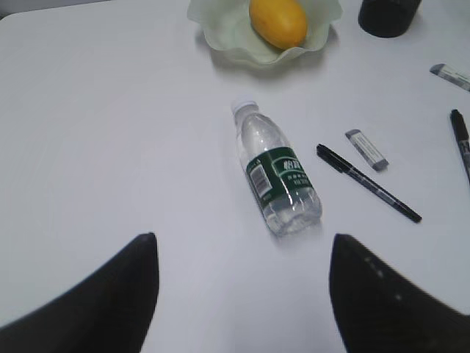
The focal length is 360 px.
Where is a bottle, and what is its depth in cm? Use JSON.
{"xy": [278, 177], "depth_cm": 34.9}
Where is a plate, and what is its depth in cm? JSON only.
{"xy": [235, 37], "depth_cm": 53.6}
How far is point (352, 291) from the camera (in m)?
0.10
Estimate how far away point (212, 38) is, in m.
0.49
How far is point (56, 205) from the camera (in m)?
0.41
